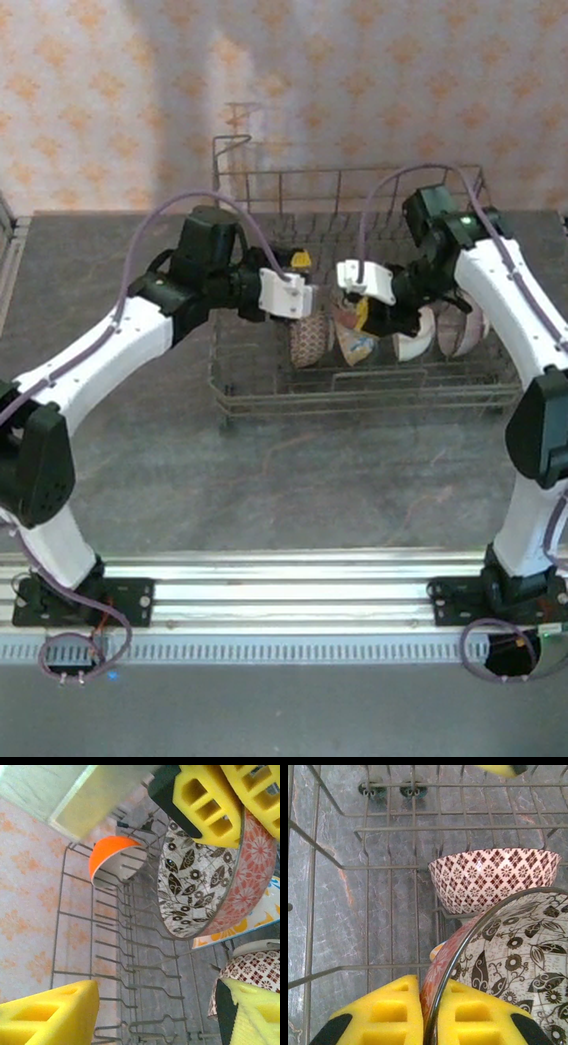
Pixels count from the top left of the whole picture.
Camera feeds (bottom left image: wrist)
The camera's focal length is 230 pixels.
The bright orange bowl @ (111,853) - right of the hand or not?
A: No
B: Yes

A

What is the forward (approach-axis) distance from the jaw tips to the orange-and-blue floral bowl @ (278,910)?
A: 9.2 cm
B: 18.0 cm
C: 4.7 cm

A

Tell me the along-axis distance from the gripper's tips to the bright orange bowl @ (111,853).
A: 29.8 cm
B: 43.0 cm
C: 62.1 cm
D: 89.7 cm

A

